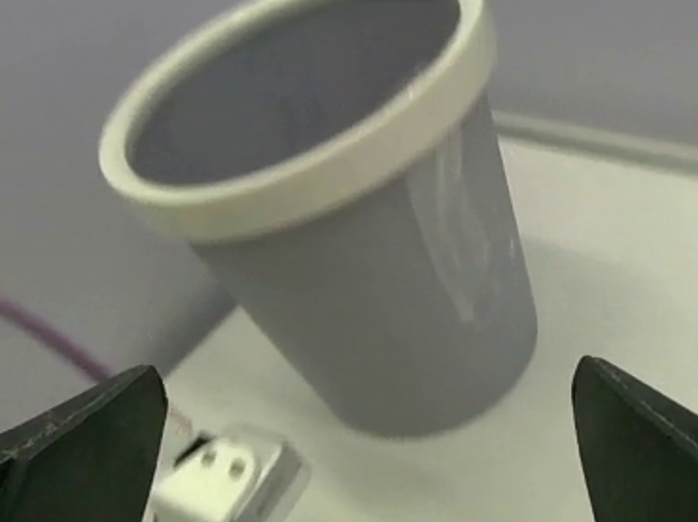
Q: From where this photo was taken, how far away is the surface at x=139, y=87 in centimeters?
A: around 52.6 centimeters
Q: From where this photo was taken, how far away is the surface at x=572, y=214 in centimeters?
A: around 67.4 centimeters
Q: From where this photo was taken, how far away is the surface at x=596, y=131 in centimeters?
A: around 74.4 centimeters
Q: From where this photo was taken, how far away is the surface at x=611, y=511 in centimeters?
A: around 12.0 centimeters
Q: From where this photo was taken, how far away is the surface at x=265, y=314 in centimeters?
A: around 48.0 centimeters
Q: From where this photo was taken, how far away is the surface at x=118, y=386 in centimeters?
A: around 12.9 centimeters
